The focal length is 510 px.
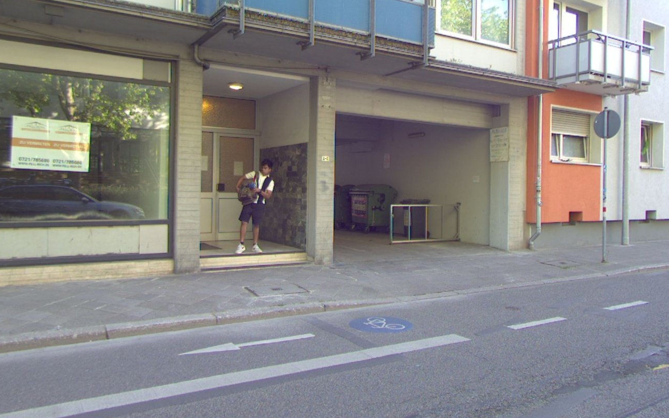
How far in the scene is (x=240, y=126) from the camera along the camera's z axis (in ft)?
36.6

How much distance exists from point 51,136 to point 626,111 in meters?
14.5

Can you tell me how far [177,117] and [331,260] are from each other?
144 inches

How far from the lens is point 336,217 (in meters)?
16.7

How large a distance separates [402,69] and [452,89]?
70.3 inches

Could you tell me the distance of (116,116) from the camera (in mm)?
12140

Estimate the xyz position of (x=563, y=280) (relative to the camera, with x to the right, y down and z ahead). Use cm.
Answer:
(389, 117, 896)

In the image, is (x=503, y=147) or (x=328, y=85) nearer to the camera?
(x=328, y=85)

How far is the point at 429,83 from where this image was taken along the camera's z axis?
10840 millimetres

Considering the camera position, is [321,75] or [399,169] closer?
[321,75]

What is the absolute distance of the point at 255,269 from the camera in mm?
8548

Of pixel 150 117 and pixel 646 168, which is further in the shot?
pixel 646 168

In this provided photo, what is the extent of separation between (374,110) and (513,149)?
12.5 feet

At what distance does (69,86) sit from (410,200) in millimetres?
8084

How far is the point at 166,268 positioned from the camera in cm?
810

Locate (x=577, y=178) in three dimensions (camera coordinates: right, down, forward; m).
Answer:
(6.29, -0.78, 13.51)

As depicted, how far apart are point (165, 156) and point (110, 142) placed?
595 cm

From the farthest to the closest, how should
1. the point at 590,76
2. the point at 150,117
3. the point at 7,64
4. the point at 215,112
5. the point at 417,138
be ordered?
the point at 417,138 > the point at 590,76 > the point at 215,112 > the point at 150,117 > the point at 7,64

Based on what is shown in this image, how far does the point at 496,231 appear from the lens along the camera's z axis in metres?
12.5

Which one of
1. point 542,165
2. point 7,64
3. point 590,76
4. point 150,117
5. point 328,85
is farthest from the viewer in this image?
point 542,165

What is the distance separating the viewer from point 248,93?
441 inches

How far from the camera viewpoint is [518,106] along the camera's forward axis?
12377mm

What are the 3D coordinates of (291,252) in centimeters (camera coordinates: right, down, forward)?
(-81, 77, 957)
